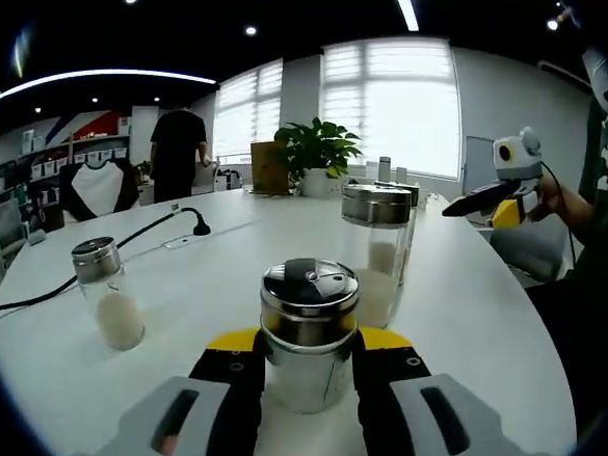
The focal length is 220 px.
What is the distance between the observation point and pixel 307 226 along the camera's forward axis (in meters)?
0.49

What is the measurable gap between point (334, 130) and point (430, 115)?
1.73 m

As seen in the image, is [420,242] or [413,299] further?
[420,242]

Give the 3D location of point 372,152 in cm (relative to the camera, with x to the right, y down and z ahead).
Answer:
(77.7, -87.2, 230.3)

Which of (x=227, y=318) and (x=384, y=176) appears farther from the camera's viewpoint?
(x=384, y=176)

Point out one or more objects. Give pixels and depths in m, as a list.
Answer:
- desk (470,319): 0.166 m
- seasoning bottle (306,329): 0.075 m

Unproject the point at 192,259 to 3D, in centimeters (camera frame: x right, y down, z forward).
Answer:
(-16.9, 4.6, 29.9)

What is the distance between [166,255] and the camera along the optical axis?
308mm

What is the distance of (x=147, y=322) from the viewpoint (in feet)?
0.51

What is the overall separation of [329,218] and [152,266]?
433 millimetres

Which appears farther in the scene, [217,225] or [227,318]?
[217,225]

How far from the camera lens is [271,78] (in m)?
2.81

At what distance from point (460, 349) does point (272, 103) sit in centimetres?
347.1

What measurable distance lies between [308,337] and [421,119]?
253.2 cm

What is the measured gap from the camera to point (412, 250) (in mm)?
360

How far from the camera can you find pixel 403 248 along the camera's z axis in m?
0.15

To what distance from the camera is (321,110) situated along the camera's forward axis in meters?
2.50

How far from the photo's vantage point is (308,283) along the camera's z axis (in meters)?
0.09
